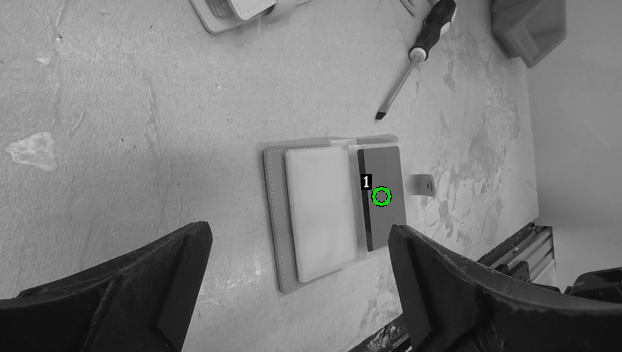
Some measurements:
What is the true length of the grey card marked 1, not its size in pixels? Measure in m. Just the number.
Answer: 0.084
